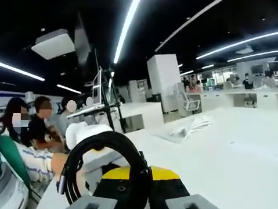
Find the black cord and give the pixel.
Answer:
[131, 157]

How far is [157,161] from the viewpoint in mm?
329

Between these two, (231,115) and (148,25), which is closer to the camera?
(231,115)

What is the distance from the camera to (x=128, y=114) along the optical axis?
216.8cm

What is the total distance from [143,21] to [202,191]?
326.4 centimetres

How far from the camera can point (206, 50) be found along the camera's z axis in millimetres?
4163

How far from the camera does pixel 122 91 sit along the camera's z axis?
5.477 metres

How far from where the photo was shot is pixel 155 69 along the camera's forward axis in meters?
4.718

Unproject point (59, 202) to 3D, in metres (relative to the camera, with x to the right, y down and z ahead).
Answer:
(-0.192, 0.224, 0.173)

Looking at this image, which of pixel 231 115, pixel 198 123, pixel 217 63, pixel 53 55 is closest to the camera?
pixel 198 123

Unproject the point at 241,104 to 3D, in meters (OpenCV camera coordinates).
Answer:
(2.422, -0.056, 2.183)

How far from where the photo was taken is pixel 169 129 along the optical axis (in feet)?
2.017

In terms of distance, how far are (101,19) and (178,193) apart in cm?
300.0

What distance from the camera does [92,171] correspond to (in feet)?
0.520

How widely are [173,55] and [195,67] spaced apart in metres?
1.274

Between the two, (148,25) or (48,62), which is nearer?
(148,25)

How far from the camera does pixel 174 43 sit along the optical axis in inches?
160.61

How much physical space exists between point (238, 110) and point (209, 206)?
0.858m
